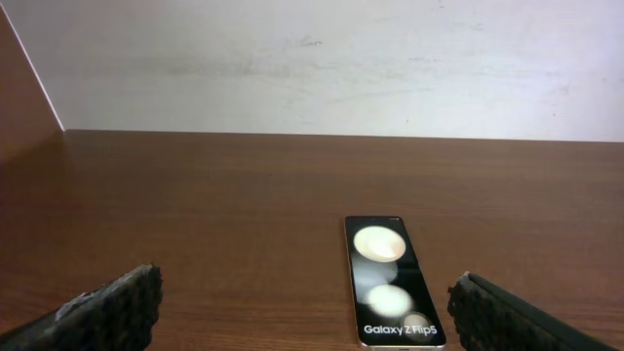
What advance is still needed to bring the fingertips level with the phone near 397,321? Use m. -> About 0.113 meters along the axis.
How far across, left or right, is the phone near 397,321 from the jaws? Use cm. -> Something like 7.2 centimeters right.
